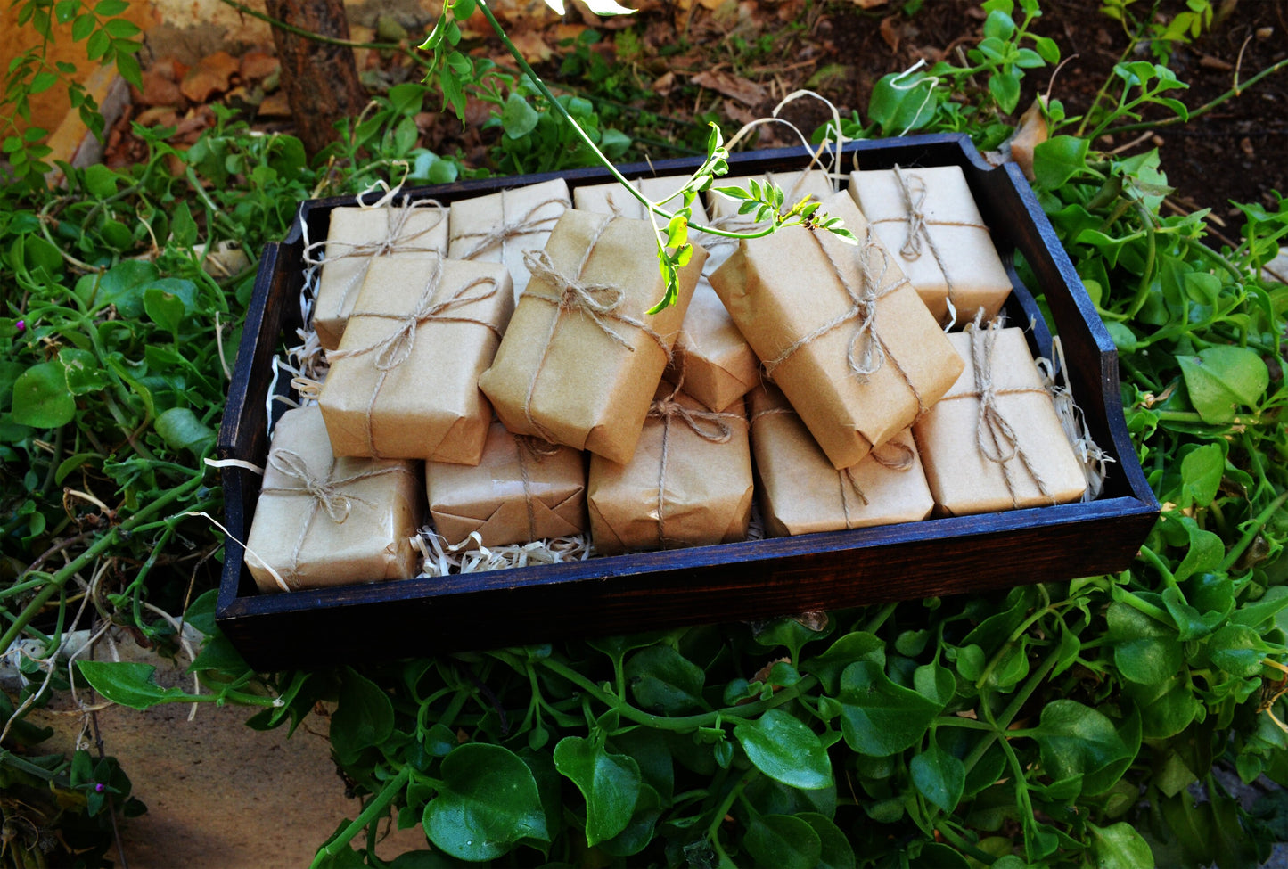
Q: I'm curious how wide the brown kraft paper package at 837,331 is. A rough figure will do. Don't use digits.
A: Seventy-five millimetres.
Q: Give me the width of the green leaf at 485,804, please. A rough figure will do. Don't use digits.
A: Fifty-two millimetres.
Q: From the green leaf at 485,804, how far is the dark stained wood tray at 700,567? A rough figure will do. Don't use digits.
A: One hundred forty millimetres.
